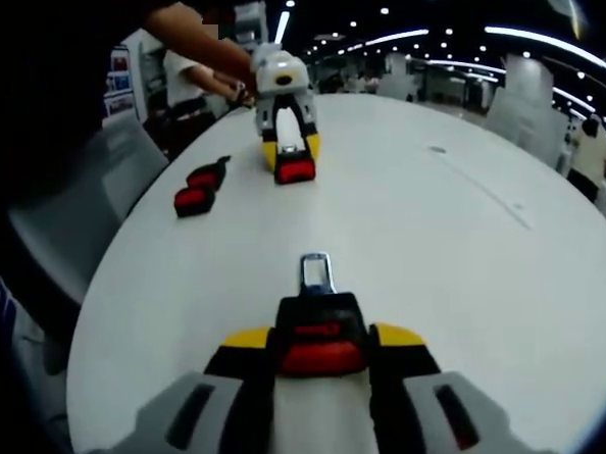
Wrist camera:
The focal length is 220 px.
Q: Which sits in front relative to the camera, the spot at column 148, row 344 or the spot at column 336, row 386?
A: spot at column 336, row 386
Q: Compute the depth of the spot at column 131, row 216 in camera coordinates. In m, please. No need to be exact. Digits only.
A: 0.29
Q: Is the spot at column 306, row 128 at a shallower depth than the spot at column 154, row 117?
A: yes
